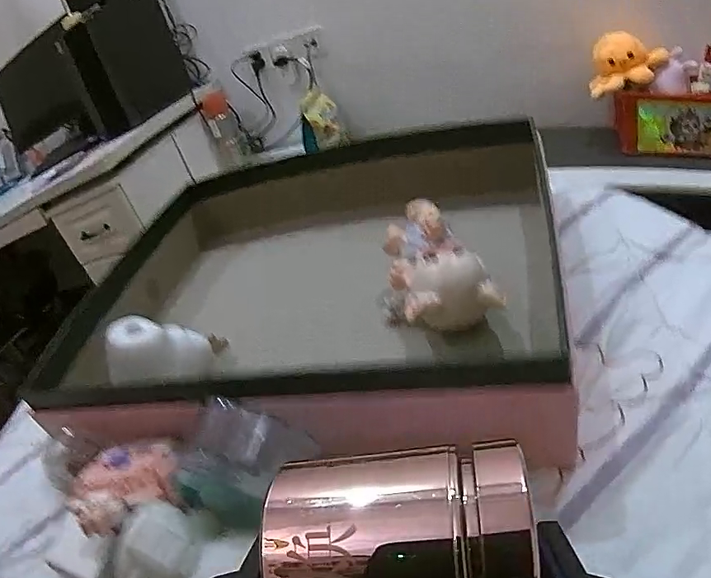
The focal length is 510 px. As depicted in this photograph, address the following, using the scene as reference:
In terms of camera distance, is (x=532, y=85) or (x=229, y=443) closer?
(x=229, y=443)

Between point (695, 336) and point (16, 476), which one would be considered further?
point (16, 476)

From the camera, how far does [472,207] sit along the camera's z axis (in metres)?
0.340

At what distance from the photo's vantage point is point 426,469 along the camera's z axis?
0.093 meters

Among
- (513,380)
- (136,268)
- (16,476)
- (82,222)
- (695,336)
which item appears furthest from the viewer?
(82,222)

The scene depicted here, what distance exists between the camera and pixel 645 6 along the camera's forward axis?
969 millimetres

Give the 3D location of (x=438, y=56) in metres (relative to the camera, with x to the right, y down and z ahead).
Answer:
(0.197, -0.626, 1.238)

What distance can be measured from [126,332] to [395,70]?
4.066 feet

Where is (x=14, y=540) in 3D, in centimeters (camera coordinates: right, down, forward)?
(-20.7, 13.0, 22.3)

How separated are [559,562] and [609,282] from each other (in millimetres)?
196

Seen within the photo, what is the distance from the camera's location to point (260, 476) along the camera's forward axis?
156 millimetres

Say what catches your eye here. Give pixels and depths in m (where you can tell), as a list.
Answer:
- shiny rose-gold metal canister [403,553]: 0.080 m
- shallow black-rimmed pink box [544,236]

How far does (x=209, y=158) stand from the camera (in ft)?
4.623

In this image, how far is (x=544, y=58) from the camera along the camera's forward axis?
45.30 inches

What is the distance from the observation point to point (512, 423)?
0.529 feet

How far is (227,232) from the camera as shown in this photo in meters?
0.414

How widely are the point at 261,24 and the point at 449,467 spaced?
1.478 metres

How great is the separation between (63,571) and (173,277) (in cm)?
23.7
